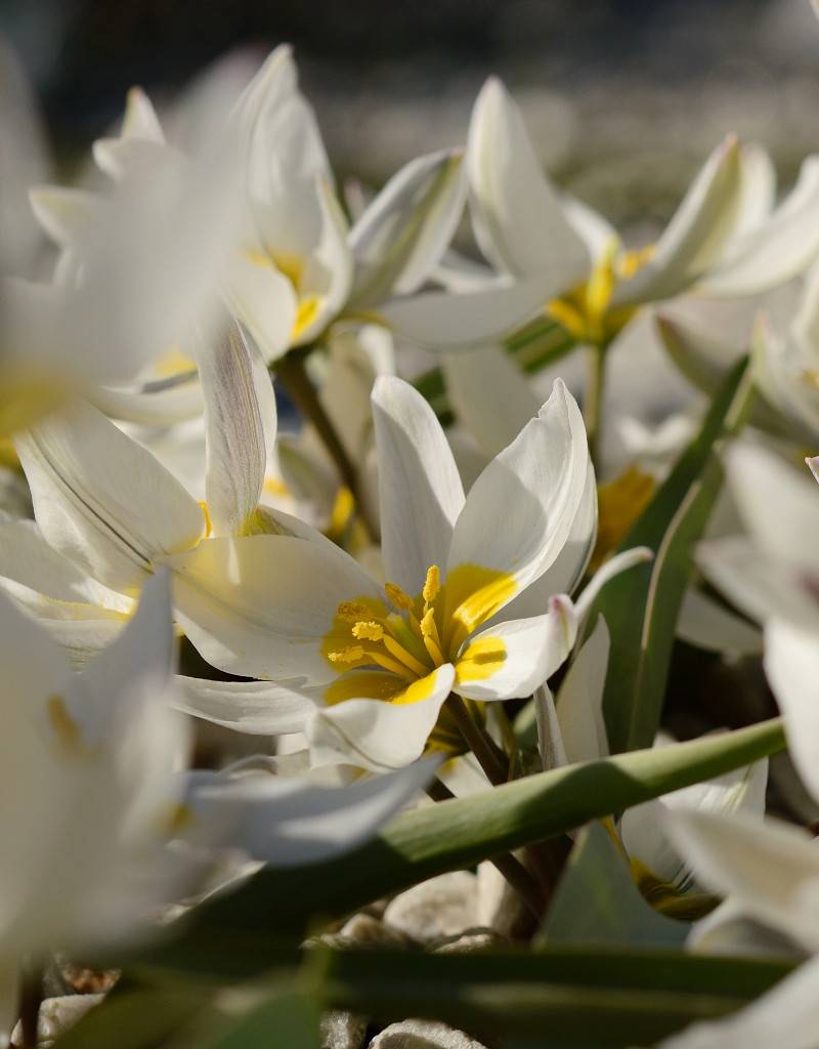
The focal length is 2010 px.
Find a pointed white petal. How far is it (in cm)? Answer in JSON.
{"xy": [306, 813], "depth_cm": 20.3}
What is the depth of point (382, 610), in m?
0.254
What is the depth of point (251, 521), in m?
0.242
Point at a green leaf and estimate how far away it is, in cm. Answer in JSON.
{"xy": [446, 845], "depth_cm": 21.2}
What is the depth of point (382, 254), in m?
0.319
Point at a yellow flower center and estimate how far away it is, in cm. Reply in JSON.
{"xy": [417, 636], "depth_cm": 25.4}
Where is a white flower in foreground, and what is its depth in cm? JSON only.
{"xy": [421, 592], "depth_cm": 25.5}
